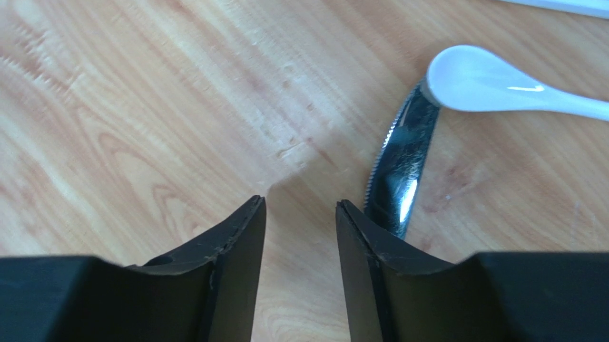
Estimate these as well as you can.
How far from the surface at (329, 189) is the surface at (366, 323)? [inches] Approximately 3.0 in
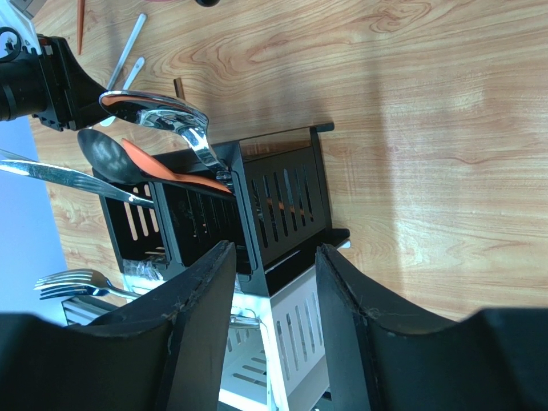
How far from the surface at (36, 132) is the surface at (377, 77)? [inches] Approximately 26.0 in
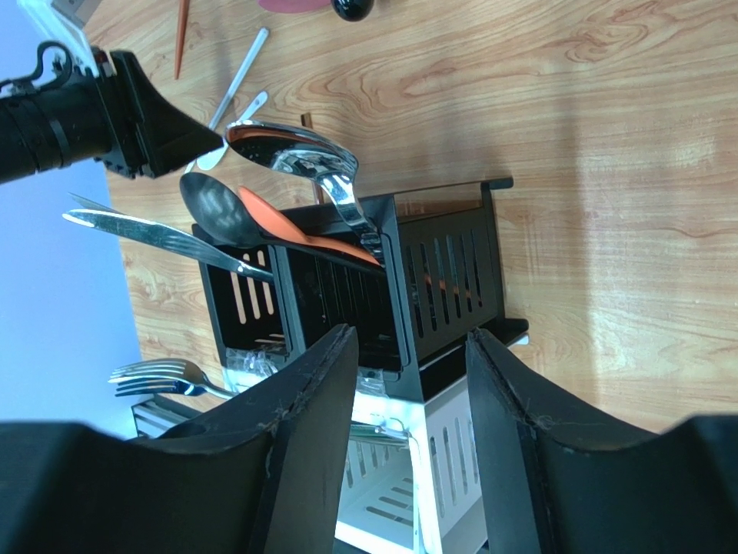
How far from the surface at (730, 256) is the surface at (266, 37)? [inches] Approximately 16.4 in
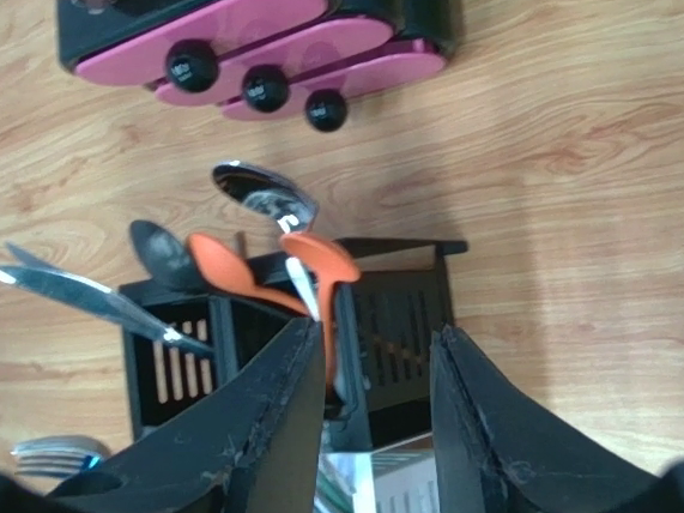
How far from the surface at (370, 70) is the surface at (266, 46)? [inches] Approximately 2.9 in
